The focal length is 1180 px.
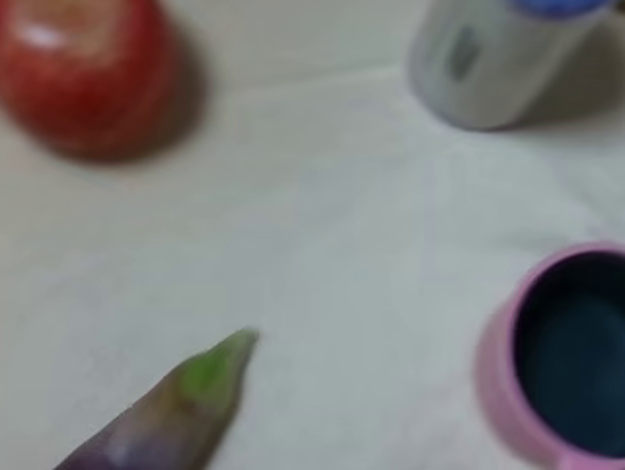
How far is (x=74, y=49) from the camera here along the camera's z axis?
1.441 ft

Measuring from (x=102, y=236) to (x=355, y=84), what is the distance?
5.12 inches

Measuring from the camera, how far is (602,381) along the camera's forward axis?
493mm

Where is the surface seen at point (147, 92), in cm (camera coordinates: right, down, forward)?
(-6.3, -5.4, 45.9)

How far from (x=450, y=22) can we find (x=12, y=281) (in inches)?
7.97

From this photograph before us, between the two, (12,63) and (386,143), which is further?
(386,143)

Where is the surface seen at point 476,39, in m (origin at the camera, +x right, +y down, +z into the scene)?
(0.065, -0.077, 0.465)

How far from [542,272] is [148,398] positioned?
0.156 meters

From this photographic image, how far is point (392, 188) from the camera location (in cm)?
51.4

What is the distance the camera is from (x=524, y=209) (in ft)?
1.701

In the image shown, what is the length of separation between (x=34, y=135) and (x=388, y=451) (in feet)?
0.637

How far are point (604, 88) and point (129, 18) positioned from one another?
225 millimetres

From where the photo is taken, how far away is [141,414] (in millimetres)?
442

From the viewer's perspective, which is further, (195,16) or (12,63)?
(195,16)

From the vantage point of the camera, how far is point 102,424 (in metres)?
0.465

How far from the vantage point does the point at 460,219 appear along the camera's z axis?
51.3 centimetres

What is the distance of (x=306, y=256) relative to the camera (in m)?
0.498

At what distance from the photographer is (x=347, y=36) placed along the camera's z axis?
1.751 feet

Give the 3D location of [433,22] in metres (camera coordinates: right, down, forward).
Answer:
(0.050, -0.089, 0.494)

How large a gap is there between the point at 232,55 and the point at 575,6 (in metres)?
0.163
